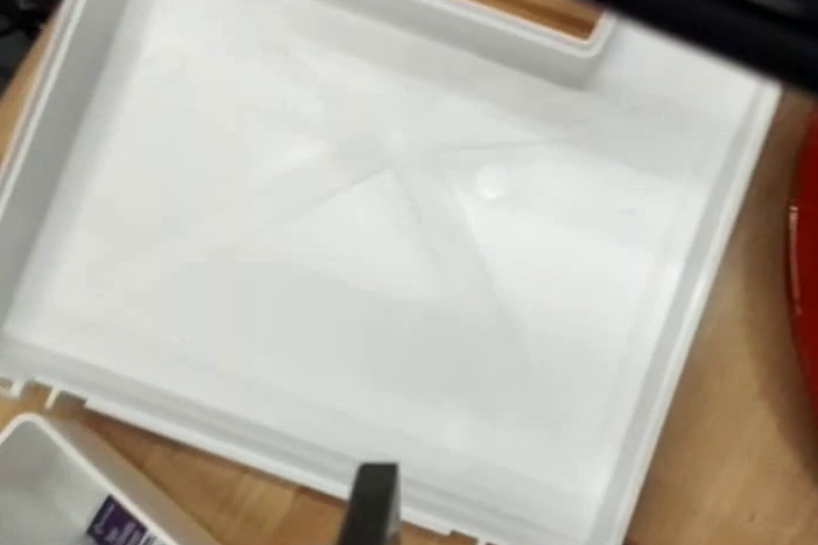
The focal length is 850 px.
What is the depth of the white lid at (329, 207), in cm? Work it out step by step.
Actual size: about 24.3 cm
Edge pixels: (28, 99), (693, 338)
Size in the image = sqrt((693 - 28)^2 + (338 - 99)^2) = 707 px
Distance = focal length * actual size / size in the image = 850 * 24.3 / 707 = 29.2 cm
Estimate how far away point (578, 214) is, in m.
0.307
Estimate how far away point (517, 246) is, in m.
0.307
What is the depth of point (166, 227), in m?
0.309
